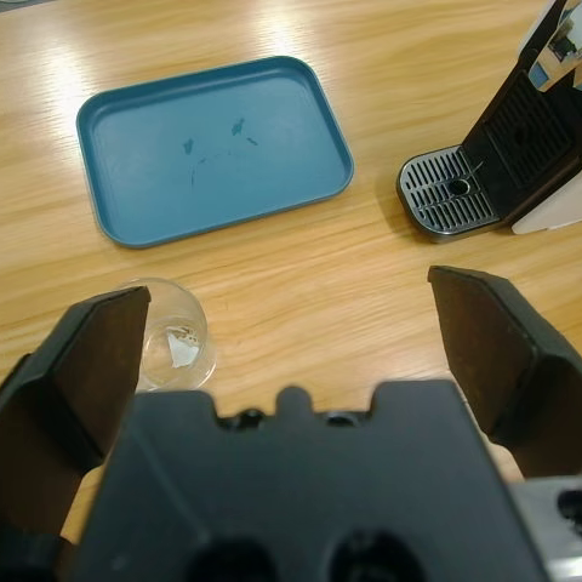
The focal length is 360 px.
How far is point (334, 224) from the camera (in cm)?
33.6
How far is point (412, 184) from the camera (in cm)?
32.6
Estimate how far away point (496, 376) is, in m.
0.084
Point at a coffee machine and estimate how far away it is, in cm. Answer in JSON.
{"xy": [561, 150], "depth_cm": 24.7}
